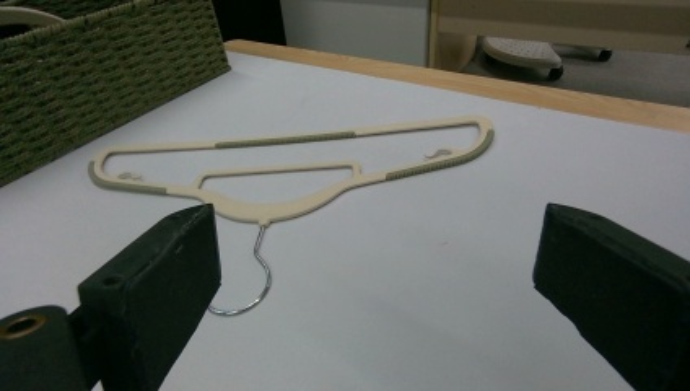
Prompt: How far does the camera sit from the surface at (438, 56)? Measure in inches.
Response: 59.6 inches.

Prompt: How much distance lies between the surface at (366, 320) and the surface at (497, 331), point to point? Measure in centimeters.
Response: 7.4 centimeters.

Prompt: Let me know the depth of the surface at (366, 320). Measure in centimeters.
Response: 21.2 centimeters.

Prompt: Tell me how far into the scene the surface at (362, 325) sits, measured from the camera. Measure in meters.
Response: 0.210 meters.

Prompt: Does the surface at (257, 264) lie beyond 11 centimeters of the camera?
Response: Yes.

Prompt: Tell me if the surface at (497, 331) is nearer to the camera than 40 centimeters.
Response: Yes.

